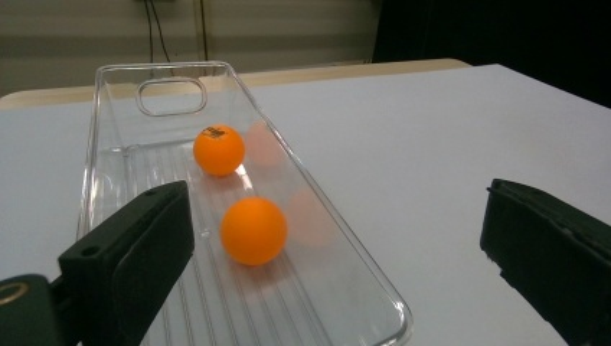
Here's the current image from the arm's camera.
Side to side, the width of the orange ball at (252, 224) is about 1.5 inches.
